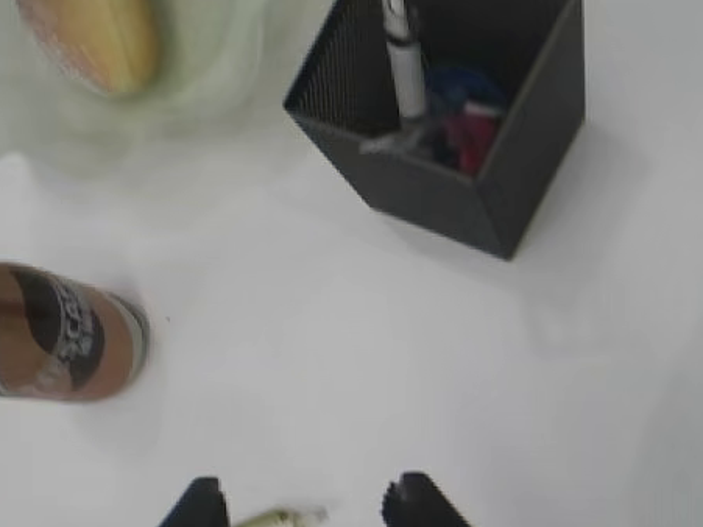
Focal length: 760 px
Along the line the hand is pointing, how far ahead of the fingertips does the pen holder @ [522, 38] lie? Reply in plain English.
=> Along the tool axis, the pen holder @ [522, 38] sits beyond the tool tip by 19.9 cm.
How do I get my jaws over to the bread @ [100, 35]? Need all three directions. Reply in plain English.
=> In the tool frame, the bread @ [100, 35] is offset from the fingertips by 9.0 cm left, 5.2 cm up and 29.7 cm forward.
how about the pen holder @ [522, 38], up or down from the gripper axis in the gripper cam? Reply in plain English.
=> To aim directly at the pen holder @ [522, 38], the end effector must shift, in its own camera frame, up.
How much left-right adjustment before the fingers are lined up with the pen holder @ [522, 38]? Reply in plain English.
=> With respect to the gripper tips, the lateral displacement of the pen holder @ [522, 38] is 8.4 cm right.
